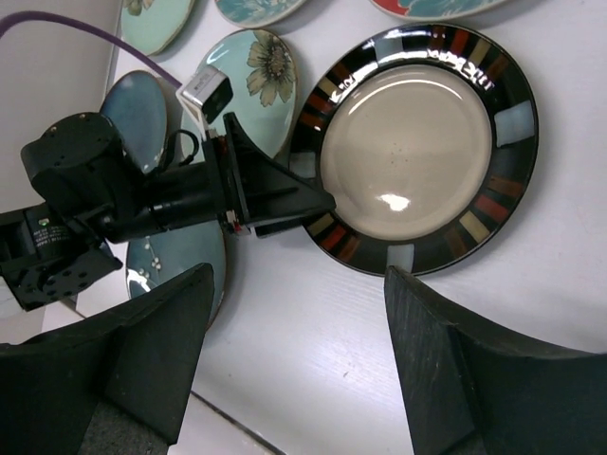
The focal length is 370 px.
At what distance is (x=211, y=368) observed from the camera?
0.464 meters

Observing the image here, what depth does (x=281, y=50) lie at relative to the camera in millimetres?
414

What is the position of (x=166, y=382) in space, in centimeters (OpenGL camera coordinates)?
(-4.0, -4.4, -10.3)

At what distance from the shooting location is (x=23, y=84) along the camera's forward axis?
63.6 cm

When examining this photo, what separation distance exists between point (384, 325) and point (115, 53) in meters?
0.694

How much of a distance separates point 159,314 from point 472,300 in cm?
26.7

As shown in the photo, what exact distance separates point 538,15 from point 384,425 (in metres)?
0.365

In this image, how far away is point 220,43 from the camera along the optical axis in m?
0.466

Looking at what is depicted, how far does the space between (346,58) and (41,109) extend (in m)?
0.606

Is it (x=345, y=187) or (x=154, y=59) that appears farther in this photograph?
(x=154, y=59)

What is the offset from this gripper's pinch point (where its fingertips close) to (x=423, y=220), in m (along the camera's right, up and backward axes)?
(0.101, 0.023, -0.170)

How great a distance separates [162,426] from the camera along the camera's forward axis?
0.100 metres

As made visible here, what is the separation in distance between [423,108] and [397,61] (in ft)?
0.164

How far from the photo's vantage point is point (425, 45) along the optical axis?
1.049 feet

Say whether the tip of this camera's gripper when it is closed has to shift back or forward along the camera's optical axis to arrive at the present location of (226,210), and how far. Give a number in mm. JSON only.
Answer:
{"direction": "forward", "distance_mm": 153}

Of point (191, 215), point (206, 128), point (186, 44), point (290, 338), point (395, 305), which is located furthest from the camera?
point (186, 44)

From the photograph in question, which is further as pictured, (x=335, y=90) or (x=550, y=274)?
(x=335, y=90)

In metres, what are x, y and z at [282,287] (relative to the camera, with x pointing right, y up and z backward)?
(-0.033, -0.069, -0.410)

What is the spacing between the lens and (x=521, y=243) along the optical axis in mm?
283

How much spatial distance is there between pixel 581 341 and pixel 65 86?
2.776 ft

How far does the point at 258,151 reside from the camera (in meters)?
0.315

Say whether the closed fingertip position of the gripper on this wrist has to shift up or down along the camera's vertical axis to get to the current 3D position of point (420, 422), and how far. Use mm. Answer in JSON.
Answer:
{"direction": "down", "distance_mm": 34}

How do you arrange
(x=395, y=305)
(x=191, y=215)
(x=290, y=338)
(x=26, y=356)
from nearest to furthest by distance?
1. (x=26, y=356)
2. (x=395, y=305)
3. (x=191, y=215)
4. (x=290, y=338)

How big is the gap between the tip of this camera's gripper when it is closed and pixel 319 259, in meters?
0.238

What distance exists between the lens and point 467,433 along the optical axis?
7.1 cm

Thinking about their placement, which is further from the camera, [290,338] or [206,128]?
[290,338]

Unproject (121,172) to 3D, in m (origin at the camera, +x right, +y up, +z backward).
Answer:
(-0.141, 0.038, -0.273)
